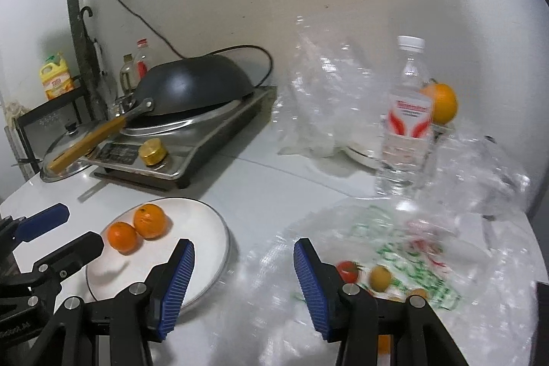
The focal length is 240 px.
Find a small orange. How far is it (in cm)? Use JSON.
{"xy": [150, 224], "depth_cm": 26.6}
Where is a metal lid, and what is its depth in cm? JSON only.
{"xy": [74, 134], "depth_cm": 56.0}
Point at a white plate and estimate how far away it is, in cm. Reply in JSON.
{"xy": [112, 272], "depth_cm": 23.6}
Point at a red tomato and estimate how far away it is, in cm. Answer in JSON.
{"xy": [347, 270], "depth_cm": 19.2}
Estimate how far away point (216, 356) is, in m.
0.161
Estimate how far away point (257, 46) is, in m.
0.566
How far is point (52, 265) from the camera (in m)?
0.097
